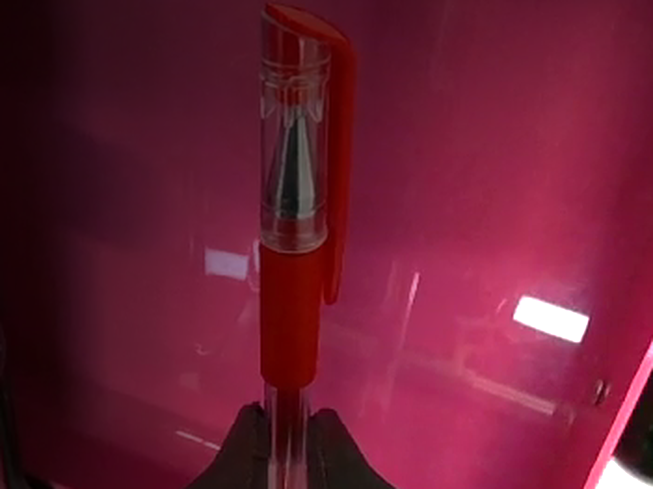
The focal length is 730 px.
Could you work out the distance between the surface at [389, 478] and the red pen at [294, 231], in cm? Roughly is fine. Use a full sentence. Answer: A straight line from the surface at [389, 478] to the red pen at [294, 231] would be 12 centimetres long.
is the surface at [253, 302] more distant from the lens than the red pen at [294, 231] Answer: Yes
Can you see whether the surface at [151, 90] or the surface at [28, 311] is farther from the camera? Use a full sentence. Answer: Of the surface at [151, 90] and the surface at [28, 311], the one with the larger depth is the surface at [28, 311].
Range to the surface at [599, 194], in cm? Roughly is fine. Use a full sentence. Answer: From the lens, the surface at [599, 194] is about 16 centimetres away.
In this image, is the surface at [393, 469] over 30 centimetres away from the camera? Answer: No
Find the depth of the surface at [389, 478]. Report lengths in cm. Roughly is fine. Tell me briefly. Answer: The surface at [389, 478] sits 20 centimetres from the camera.
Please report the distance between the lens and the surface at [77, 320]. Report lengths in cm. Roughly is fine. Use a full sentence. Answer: In camera coordinates, the surface at [77, 320] has a depth of 22 centimetres.
